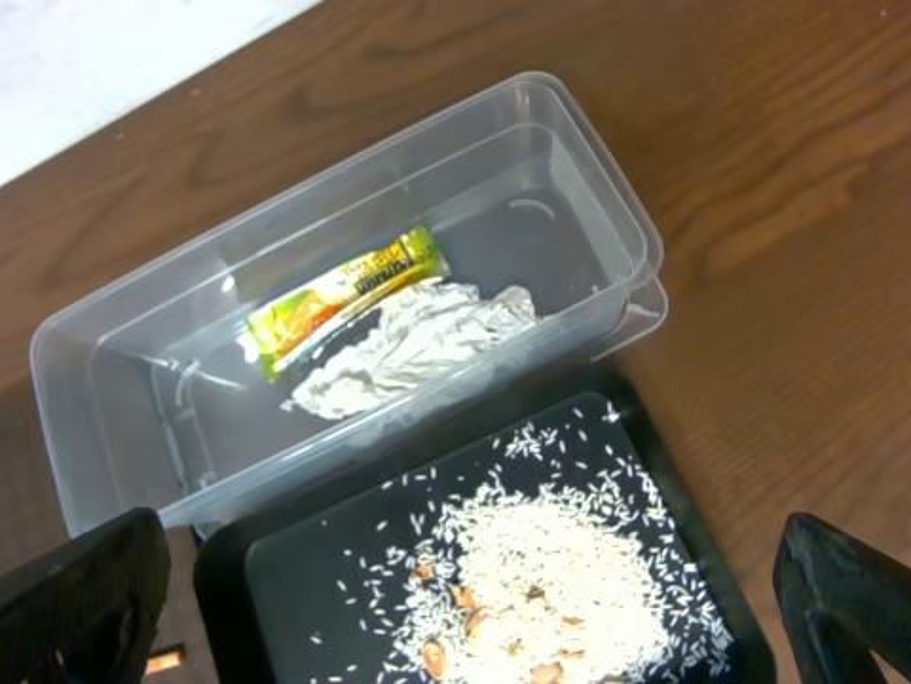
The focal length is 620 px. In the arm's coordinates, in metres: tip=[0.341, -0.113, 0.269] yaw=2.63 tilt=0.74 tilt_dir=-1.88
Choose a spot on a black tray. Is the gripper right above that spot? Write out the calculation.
Black tray: at (276, 559)
Spot straight below the gripper: (553, 537)
Offset right in the image ≈ -0.169 m
Offset up in the image ≈ -0.014 m
Image right, in the arm's axes = (cos(yaw), sin(yaw)) = (cos(2.63), sin(2.63)) = (-0.872, 0.490)
Image up, in the arm's axes = (-sin(yaw), cos(yaw)) = (-0.490, -0.872)
Move = offset right * image right + offset up * image up = -0.169 * (-0.872, 0.490) + (-0.014) * (-0.490, -0.872) = (0.154, -0.071) m
Goal = tip + move = (0.341, -0.113) + (0.154, -0.071) = (0.495, -0.184) m
Distance to move = sqrt(0.154^2 + (-0.071)^2) = 0.170 m
Lined up (within 0.02 m)? 0.170 >= 0.02, so no
